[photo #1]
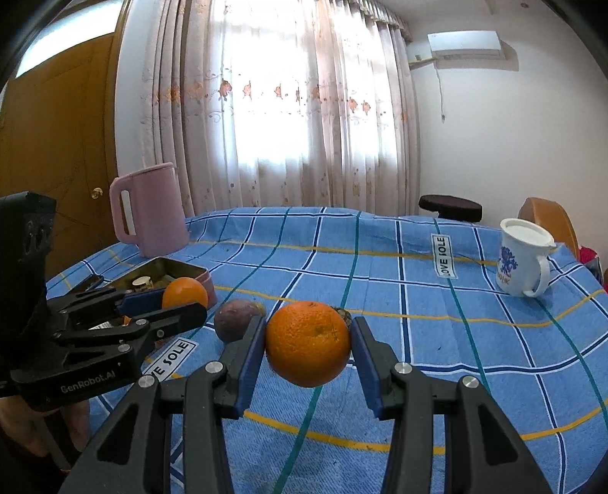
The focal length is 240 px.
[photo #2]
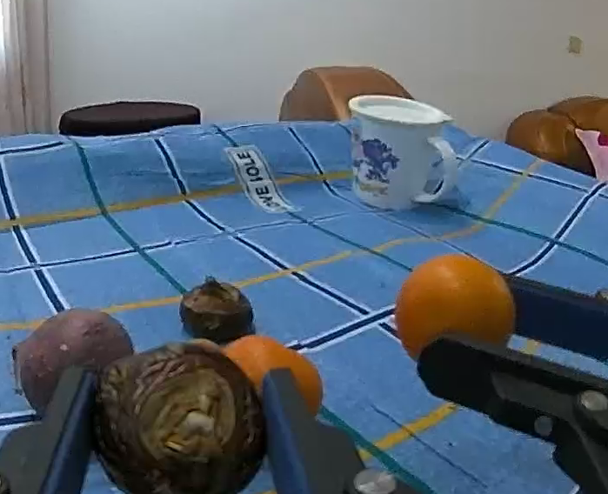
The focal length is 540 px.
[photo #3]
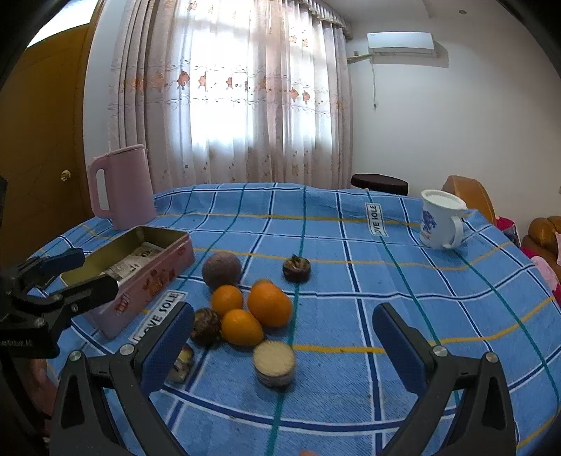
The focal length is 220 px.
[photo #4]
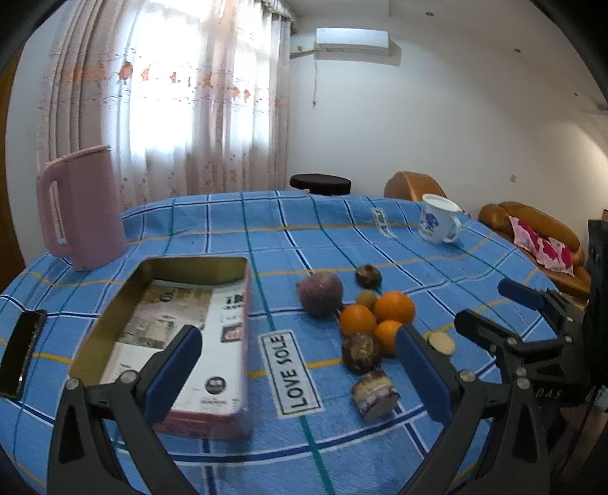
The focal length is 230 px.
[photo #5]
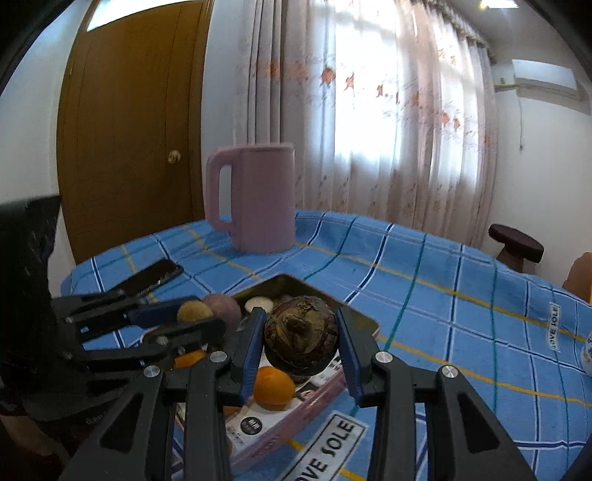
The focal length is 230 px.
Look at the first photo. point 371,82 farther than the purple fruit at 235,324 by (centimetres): 140.4
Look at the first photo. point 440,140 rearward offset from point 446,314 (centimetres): 176.0
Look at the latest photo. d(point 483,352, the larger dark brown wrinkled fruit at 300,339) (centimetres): 27.4
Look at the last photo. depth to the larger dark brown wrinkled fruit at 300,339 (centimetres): 9.9
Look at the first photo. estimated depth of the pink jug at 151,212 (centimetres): 45.9
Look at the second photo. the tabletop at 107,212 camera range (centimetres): 42.9
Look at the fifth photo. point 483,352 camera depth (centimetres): 20.1
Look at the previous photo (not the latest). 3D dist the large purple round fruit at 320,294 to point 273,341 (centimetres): 6.9
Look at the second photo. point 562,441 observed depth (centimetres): 11.0
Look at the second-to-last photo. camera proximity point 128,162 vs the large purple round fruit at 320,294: large purple round fruit at 320,294
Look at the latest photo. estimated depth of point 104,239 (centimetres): 76.8
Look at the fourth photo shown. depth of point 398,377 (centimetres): 18.3
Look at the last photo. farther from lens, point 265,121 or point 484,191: point 484,191
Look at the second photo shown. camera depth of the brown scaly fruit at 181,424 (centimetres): 9.7
